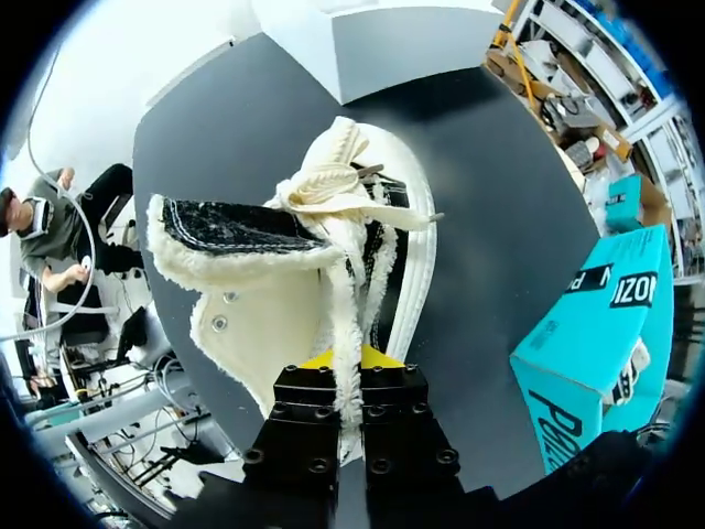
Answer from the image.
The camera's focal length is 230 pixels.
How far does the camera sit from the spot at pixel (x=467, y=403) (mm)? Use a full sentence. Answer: The distance between the lens and the spot at pixel (x=467, y=403) is 220 millimetres.
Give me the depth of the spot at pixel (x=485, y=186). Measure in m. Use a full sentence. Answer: The distance between the lens and the spot at pixel (x=485, y=186) is 0.244 metres.
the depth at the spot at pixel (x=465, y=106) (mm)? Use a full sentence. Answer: Relative to the camera, the spot at pixel (x=465, y=106) sits at a depth of 256 millimetres.
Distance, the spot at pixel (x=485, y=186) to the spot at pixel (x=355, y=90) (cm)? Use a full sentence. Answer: The segment joining the spot at pixel (x=485, y=186) and the spot at pixel (x=355, y=90) has a length of 20.8 centimetres.
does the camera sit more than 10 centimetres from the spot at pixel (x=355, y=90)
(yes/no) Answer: Yes
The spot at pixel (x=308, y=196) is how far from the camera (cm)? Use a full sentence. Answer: The estimated depth of the spot at pixel (x=308, y=196) from the camera is 12.4 centimetres.
